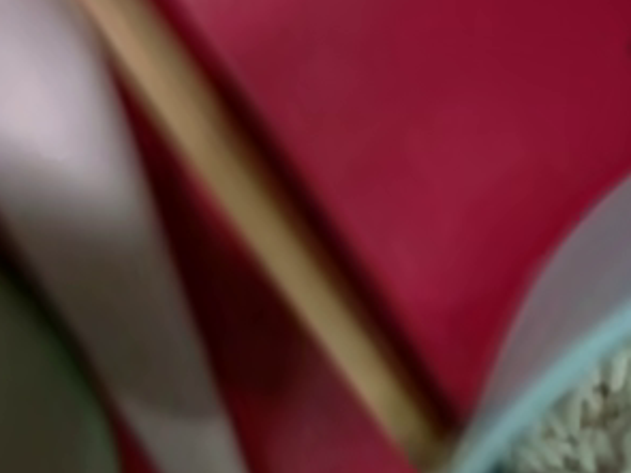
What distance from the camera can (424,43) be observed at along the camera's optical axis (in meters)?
0.085

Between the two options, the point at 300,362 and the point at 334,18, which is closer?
the point at 334,18

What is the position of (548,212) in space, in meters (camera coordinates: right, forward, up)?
(0.031, 0.089, 0.003)

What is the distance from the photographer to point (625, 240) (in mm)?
76

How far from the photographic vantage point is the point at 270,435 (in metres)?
0.115

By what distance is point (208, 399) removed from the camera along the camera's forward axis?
0.355ft

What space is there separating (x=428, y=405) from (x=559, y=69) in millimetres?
54

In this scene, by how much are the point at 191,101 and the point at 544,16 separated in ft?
0.146

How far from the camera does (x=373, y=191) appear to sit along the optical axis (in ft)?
0.309

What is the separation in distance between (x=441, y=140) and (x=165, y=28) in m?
0.037

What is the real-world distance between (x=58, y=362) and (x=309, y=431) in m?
0.038

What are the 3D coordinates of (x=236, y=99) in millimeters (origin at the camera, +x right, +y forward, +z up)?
(-10, 94, 18)

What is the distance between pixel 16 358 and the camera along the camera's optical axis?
0.097 m

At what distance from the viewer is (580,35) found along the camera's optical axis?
0.079 metres

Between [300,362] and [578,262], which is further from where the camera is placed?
[300,362]

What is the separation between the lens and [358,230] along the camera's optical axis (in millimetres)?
97

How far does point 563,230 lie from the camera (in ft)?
0.294

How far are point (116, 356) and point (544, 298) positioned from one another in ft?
0.204

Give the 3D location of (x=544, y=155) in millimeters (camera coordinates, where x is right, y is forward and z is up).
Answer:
(30, 86, 11)

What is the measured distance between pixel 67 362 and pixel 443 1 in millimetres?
73
